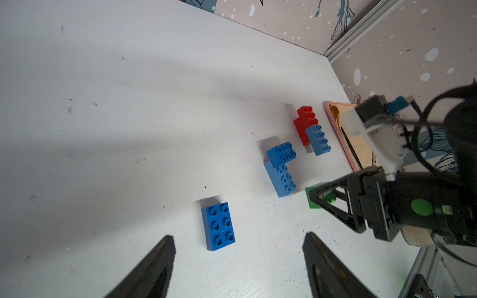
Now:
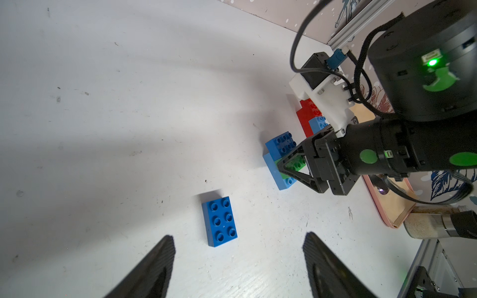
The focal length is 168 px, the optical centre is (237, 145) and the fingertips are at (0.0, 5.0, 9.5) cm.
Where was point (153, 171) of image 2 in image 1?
[155, 177]
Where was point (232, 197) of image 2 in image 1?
[230, 203]
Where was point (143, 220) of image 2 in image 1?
[145, 224]
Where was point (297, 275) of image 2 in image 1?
[293, 281]
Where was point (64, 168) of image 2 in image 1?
[73, 174]
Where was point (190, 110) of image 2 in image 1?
[191, 120]
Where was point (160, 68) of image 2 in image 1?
[163, 80]
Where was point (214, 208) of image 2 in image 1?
[213, 213]
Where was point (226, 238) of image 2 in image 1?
[225, 242]
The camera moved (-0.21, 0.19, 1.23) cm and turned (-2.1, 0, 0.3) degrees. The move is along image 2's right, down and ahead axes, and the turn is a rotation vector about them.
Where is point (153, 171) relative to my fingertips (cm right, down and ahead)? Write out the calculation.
Same point in image 1: (155, 177)
Lens distortion: small
With the camera's turn undone = (155, 177) rotated by (2.1, 0, -0.3) degrees = (156, 171)
Parallax in x = 156 - 153 = 3 px, too small to triangulate
Depth by eye ≈ 20.2 cm
Right of the camera ≈ -10.2 cm
Down from the camera ≈ 2.9 cm
Offset = (right, down, depth) - fingertips = (-10.2, 2.9, 20.2) - (0.0, 5.0, 9.5) = (-10.2, -2.1, 10.7) cm
Would the fingertips close on that exact spot? no
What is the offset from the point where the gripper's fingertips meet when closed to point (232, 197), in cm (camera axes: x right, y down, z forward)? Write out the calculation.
Same point in image 1: (230, 203)
Lens distortion: small
With the camera's turn undone = (230, 203) rotated by (2.1, 0, -0.3) degrees = (230, 196)
Parallax in x = 230 - 232 = -2 px, too small to triangulate
Depth by eye ≈ 24.3 cm
Right of the camera ≈ -0.7 cm
Down from the camera ≈ 7.0 cm
Offset = (right, down, depth) - fingertips = (-0.7, 7.0, 24.3) - (0.0, 5.0, 9.5) = (-0.7, 2.0, 14.8) cm
Would the fingertips close on that exact spot? no
